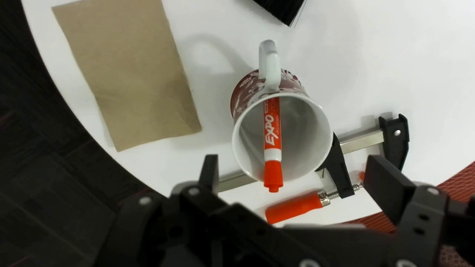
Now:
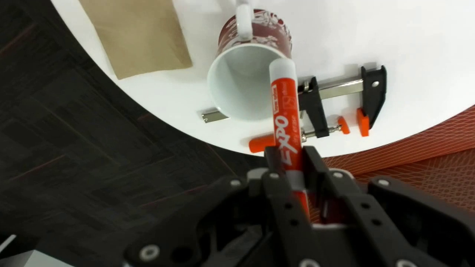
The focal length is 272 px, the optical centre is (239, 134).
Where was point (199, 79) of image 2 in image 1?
[209, 144]
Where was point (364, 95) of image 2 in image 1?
[385, 146]
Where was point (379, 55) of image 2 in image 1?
[393, 104]
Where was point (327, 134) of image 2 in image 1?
[352, 193]
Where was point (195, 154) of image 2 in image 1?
hidden
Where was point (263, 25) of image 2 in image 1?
[283, 79]
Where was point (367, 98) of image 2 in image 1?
[389, 149]
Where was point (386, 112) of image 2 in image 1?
[408, 163]
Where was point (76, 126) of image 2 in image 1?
[45, 219]
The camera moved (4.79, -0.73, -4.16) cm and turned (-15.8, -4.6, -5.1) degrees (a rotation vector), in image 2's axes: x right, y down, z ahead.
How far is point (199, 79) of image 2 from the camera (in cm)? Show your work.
In image 1: (209, 144)
Lens distortion: small
Without the rotation = (209, 144) rotated by (15.8, 4.6, 5.1) degrees = (233, 66)
Disparity in x = 233 - 199 = 34 px
Pixels from centre = 233 - 239 = -6 px
Depth = (focal length × move right - pixels from centre × move ahead) / disparity = (272 × 4.79 - (-6) × (-4.16)) / 34 = (1302.88 - 24.96) / 34 = 1277.92 / 34 = 37.6 cm
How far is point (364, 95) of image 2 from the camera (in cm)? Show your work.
In image 1: (385, 146)
Lens distortion: small
Without the rotation = (385, 146) rotated by (15.8, 4.6, 5.1) degrees = (420, 84)
Disparity in x = 420 - 364 = 56 px
Pixels from centre = 420 - 239 = 181 px
Depth = (focal length × move right - pixels from centre × move ahead) / disparity = (272 × 4.79 - 181 × (-4.16)) / 56 = (1302.88 - (-752.96)) / 56 = 2055.84 / 56 = 36.7 cm
